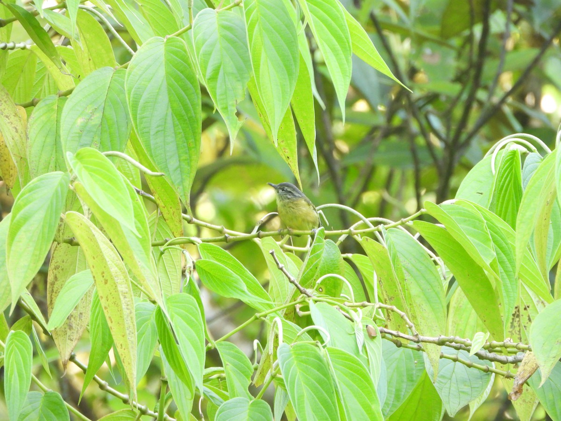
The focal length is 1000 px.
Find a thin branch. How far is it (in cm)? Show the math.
Position in the image: (452, 345)
Endpoints: (379, 329), (520, 361)
Size in pixels = √((520 - 379)² + (361 - 329)²) = 145 px
Actual size ≈ 15.0 cm
Distance = focal length × actual size / size in pixels = 1000 × 15.0 / 145 = 103.4 cm
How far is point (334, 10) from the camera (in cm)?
100.1
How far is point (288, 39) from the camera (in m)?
0.989
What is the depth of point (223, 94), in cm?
99.1
